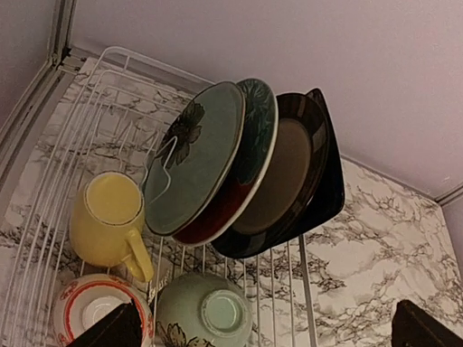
Question: To shove the dish rack @ [113, 116] toward the middle of the image, which side of it do you press on, left or right?
Answer: left

Question: Assuming x increases rightward, does the yellow mug @ [107, 220] have a larger x-coordinate than the image's centre pixel?
Answer: no

Question: Which side of centre would the yellow mug @ [107, 220] appear on in a copy of this photo wrongly mirrored left-to-right once, left or right?
Answer: right

